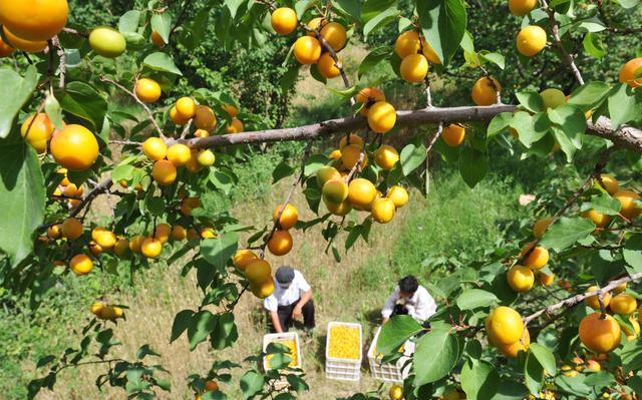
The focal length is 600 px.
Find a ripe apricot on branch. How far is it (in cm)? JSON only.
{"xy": [74, 147], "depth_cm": 60.0}
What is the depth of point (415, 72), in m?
0.710
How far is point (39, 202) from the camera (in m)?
0.547
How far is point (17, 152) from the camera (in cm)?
56.0
